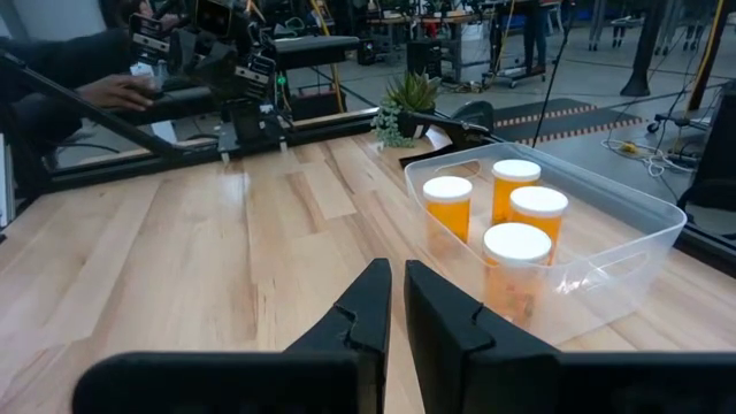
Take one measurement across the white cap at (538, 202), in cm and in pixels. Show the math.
True size ~ 4.5 cm
Opposite edges: (511, 202), (567, 202)
Size in pixels = 567 - 511 = 56 px
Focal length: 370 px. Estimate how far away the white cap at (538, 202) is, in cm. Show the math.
Depth = focal length * true size / size in pixels = 370 * 4.5 / 56 = 29.7 cm
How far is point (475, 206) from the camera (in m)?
0.461
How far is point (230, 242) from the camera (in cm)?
43.8
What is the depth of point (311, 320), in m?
0.316
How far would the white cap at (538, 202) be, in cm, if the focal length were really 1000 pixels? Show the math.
Depth = focal length * true size / size in pixels = 1000 * 4.5 / 56 = 80.4 cm
